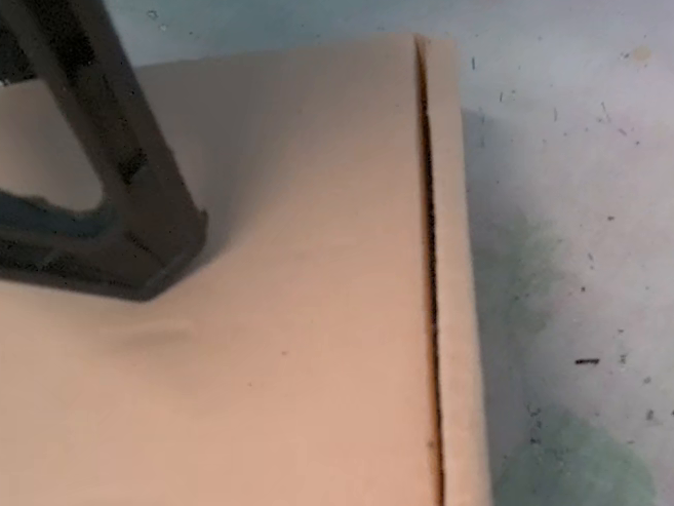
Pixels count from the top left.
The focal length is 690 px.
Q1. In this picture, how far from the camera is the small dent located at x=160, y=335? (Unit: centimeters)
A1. About 10.9 cm from the camera.

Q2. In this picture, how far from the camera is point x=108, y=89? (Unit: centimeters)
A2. About 9.4 cm from the camera.

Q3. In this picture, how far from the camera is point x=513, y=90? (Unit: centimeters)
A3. About 20.3 cm from the camera.

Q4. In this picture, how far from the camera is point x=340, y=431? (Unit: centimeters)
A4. About 9.0 cm from the camera.

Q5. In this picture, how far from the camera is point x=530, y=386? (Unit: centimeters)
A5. About 13.7 cm from the camera.

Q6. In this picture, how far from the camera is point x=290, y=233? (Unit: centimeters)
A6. About 12.0 cm from the camera.

